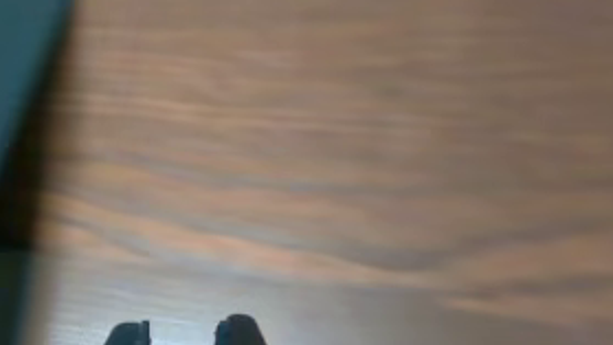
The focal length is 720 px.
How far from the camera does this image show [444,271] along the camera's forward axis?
0.37m

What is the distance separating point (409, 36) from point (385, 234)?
100mm

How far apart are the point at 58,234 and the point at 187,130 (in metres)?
0.10

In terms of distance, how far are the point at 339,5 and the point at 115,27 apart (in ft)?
0.41

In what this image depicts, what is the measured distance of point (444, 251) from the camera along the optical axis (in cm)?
37.0

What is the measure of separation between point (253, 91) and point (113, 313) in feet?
0.47

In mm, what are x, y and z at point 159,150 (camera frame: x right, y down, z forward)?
(-81, -12, 386)

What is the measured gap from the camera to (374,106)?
376mm

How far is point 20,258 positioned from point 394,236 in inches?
7.79

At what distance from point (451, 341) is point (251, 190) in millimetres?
119

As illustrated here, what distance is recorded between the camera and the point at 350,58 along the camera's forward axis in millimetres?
378

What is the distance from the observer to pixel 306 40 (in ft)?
1.25

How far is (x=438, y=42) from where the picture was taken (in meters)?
0.37

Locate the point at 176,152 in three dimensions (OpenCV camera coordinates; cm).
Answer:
(-7.1, -1.1, 38.4)

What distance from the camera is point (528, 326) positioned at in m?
0.36

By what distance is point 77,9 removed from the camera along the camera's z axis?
39.4 cm

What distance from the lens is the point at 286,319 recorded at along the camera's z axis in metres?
0.38

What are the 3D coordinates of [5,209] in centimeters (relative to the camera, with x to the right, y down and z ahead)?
(-17.4, 2.3, 39.3)
